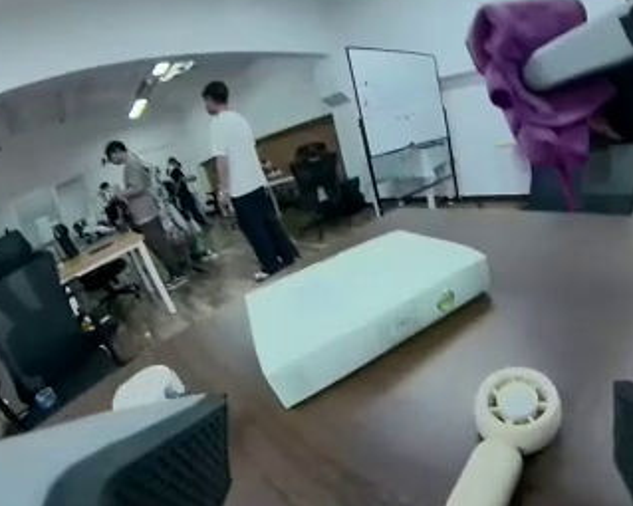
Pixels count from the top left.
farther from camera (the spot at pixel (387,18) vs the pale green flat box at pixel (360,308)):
The spot at pixel (387,18).
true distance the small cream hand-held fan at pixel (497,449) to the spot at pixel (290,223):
442.0 cm.
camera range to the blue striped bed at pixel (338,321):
Not in view.
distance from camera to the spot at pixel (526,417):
17.9 cm.
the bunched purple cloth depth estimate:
11.4 cm.
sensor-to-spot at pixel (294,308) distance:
42.9 cm.
